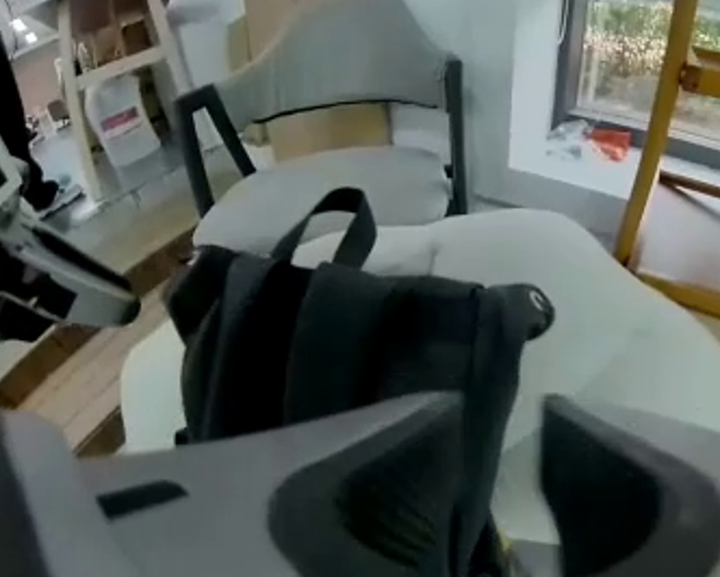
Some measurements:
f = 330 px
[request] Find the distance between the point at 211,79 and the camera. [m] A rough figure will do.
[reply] Roughly 1.23 m.
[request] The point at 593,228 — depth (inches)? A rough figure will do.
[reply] Depth: 21 in.
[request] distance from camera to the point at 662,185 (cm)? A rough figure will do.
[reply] It's about 36 cm away.
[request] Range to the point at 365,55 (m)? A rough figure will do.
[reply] 0.64 m or so.
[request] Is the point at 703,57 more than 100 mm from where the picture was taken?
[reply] Yes.
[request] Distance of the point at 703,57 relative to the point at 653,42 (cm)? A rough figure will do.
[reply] Best guess: 42 cm.
